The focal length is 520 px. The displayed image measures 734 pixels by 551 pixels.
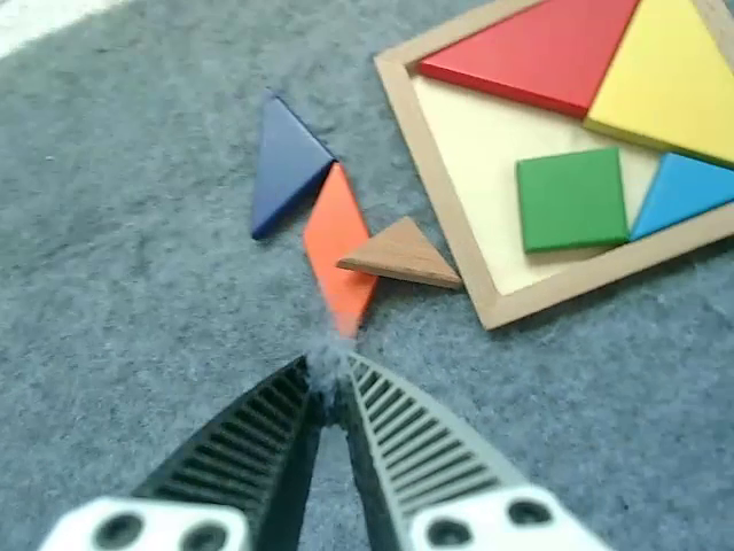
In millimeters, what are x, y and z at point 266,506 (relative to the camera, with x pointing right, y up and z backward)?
(-15, -36, -80)

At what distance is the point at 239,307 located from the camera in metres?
0.214

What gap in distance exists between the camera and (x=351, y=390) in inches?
4.46

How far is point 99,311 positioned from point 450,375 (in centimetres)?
15.6

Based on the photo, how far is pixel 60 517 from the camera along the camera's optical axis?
8.81 inches

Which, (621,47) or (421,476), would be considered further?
(621,47)

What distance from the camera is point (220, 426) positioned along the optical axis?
0.097 metres

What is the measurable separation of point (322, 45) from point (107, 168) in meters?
0.113

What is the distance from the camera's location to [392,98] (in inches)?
7.97

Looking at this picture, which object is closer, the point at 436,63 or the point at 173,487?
the point at 173,487

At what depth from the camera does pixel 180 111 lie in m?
0.234

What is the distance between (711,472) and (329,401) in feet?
0.446

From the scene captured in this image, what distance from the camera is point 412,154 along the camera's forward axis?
19.8cm

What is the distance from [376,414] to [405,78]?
14.5cm

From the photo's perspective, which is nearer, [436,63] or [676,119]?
[676,119]

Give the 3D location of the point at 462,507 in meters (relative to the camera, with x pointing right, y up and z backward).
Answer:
(0.014, -0.033, -0.075)

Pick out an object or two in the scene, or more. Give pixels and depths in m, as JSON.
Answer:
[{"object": "red triangle", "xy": [539, 52], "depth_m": 0.191}, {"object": "dark blue triangle", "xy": [288, 161], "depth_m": 0.209}, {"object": "yellow triangle", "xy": [671, 80], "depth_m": 0.179}, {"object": "orange parallelogram", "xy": [341, 241], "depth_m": 0.199}, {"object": "light blue triangle", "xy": [688, 189], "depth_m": 0.173}, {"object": "wooden tray", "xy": [442, 195], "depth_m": 0.194}]

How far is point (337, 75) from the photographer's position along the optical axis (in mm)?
219
